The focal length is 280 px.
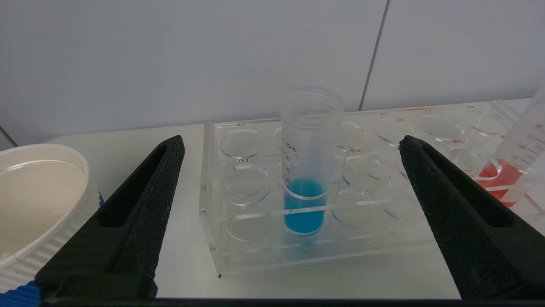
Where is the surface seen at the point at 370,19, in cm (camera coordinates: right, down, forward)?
(10.1, -13.1, 27.3)

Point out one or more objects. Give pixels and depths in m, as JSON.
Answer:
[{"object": "blue tube", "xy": [308, 171], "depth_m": 0.148}]

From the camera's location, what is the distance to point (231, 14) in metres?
0.251

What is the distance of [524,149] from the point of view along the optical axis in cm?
17.3

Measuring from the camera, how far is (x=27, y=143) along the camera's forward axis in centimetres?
31.4

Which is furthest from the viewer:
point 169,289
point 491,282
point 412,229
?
point 412,229

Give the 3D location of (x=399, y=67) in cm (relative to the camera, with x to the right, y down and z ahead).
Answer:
(15.0, -9.7, 31.7)

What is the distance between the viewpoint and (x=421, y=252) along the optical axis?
21.6 centimetres

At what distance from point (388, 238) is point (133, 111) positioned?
0.939 feet

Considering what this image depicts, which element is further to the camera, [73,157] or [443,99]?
[443,99]

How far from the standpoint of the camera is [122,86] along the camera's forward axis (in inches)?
11.19

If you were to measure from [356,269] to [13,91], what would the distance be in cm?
36.1

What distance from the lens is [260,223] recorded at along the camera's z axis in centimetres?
21.3

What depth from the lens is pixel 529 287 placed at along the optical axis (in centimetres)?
6.0

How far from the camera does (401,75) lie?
12.82 inches

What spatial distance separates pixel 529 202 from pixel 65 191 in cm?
37.0

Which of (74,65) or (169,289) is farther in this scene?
(74,65)

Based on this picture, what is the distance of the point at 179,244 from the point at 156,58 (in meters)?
0.178
